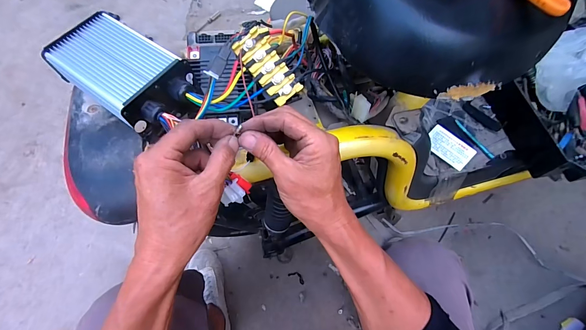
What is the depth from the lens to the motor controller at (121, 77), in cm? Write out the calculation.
Edges: (77, 25), (192, 115)
Physical size across the line of sight ≈ 18.0 cm
Size in pixels = sqrt((192 - 77)^2 + (115 - 25)^2) = 146 px
Focal length ≈ 290 px
Depth = focal length * physical size / size in pixels = 290 * 18.0 / 146 = 35.8 cm
